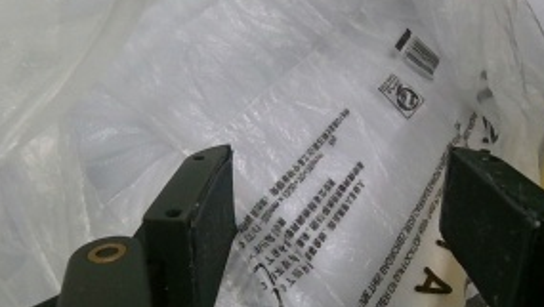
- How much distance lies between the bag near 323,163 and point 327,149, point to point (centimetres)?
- 0.7 centimeters
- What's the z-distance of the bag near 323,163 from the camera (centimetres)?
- 17.5 centimeters
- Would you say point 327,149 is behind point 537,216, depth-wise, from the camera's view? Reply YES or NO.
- YES
